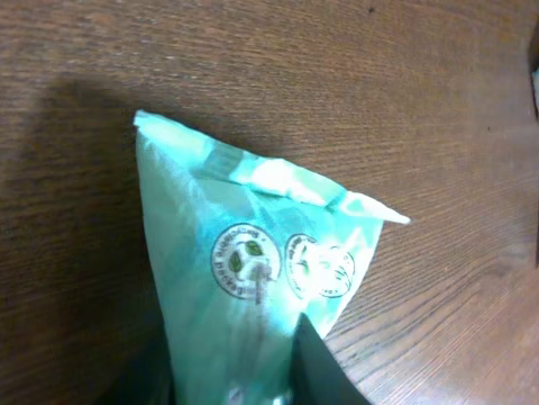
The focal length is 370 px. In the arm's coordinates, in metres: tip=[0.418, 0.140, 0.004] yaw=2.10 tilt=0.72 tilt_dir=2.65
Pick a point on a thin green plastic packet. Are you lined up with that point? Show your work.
Thin green plastic packet: pixel (263, 234)
Going straight down, the gripper lands at: (197, 318)
Error right in the image ≈ -0.006 m, after correcting for the viewing angle (in raw pixels, the point is right of the landing spot)
Error up in the image ≈ 0.030 m
Image right, in the arm's axes = (cos(yaw), sin(yaw)) = (cos(2.10), sin(2.10)) = (-0.505, 0.863)
Image up, in the arm's axes = (-sin(yaw), cos(yaw)) = (-0.863, -0.505)
Move = error right * image right + error up * image up = -0.006 * (-0.505, 0.863) + 0.030 * (-0.863, -0.505) = (-0.023, -0.020) m
New position = tip + move = (0.418, 0.140) + (-0.023, -0.020) = (0.395, 0.120) m
Length of the move = sqrt((-0.023)^2 + (-0.020)^2) = 0.030 m
Lined up (within 0.02 m)? 0.030 >= 0.02, so no
